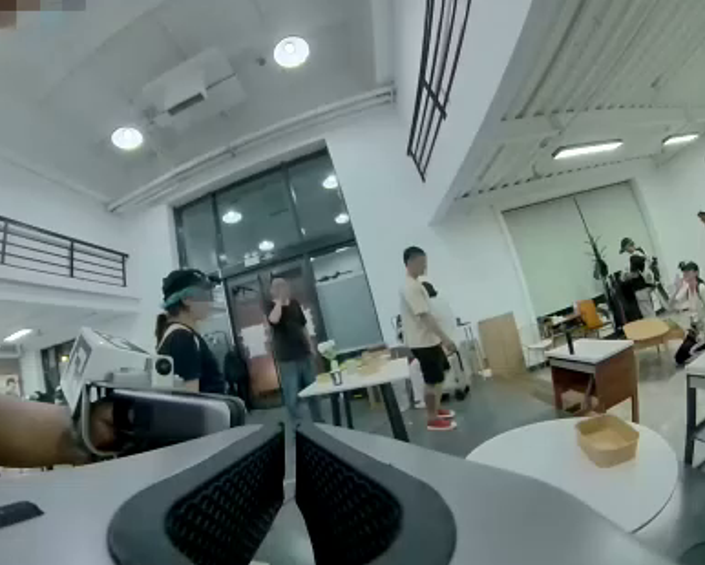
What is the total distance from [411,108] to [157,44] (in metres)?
3.926

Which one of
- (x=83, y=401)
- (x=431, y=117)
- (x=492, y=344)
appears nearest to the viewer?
(x=83, y=401)

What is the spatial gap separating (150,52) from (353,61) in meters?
3.246

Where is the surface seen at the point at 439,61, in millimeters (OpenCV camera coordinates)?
(987, -2249, 2460)

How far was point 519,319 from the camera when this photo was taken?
418.4 cm

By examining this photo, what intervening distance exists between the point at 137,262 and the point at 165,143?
8.171ft

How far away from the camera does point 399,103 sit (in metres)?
4.397

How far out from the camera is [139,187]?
444.3 cm

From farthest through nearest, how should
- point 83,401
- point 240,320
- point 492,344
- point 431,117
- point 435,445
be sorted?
point 240,320 → point 492,344 → point 431,117 → point 435,445 → point 83,401

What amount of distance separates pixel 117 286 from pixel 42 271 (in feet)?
4.848

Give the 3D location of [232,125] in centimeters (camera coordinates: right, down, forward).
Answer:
(-214.7, -303.0, 451.3)

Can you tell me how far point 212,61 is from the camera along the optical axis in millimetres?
3154

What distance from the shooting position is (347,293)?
455.1 cm

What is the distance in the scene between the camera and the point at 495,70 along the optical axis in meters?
1.608

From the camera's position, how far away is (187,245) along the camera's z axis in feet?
16.248

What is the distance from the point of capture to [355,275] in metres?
4.579

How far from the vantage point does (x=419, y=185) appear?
4.507 meters

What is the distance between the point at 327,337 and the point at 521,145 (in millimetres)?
3824

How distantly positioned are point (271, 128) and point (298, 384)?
4.199 metres

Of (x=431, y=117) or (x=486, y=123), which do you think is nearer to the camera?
(x=486, y=123)

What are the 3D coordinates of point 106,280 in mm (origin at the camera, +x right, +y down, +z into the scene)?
(-4537, -62, 3904)

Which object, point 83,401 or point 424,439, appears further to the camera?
point 424,439

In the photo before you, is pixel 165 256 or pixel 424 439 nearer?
pixel 424 439
